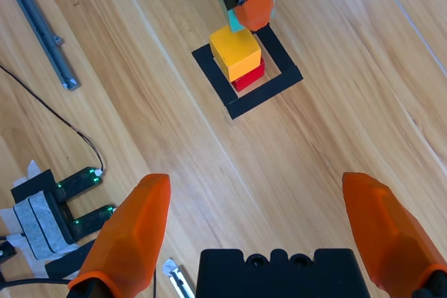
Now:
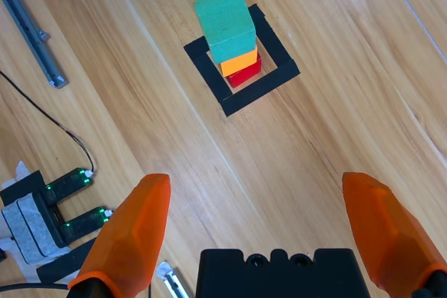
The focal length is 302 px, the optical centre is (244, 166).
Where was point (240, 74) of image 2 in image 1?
[244, 79]
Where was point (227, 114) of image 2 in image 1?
[233, 117]
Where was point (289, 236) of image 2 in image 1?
[291, 236]
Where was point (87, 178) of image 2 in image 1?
[96, 177]
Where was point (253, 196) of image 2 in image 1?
[256, 196]
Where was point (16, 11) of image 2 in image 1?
[33, 18]
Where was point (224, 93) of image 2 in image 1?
[230, 97]
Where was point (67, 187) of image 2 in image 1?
[77, 186]
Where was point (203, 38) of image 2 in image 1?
[211, 44]
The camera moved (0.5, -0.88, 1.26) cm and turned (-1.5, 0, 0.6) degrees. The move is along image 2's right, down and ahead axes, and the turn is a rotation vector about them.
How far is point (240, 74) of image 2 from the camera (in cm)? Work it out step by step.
Same point in image 1: (244, 79)
Lens distortion: small
Corrected for the turn = (244, 79) rotated by (1.5, 0, -0.6) degrees = (243, 70)
Shift in y = 70 - 74 = -4 px, too small to triangulate
Depth by eye ≈ 33.5 cm
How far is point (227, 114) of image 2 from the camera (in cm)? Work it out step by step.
Same point in image 1: (233, 117)
Lens distortion: small
Corrected for the turn = (233, 117) rotated by (1.5, 0, -0.6) degrees = (232, 109)
Shift in x = 232 - 227 = 5 px, too small to triangulate
Depth by eye ≈ 35.9 cm
